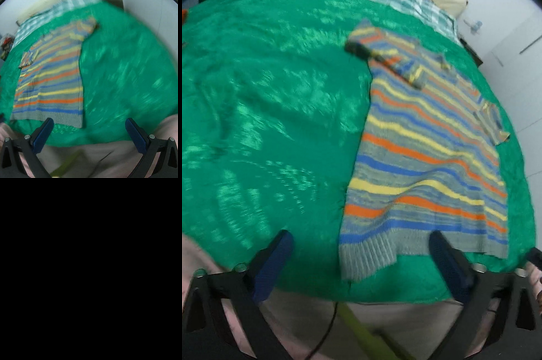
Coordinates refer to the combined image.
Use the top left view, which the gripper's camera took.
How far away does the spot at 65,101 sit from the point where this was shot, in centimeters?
About 20.3 cm from the camera.
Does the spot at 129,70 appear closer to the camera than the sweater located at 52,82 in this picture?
Yep.
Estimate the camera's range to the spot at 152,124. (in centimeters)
12.4 cm, roughly.
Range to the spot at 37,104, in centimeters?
That's 22.7 cm.
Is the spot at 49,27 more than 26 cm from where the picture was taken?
Yep.
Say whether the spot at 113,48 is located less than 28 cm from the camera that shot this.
Yep.
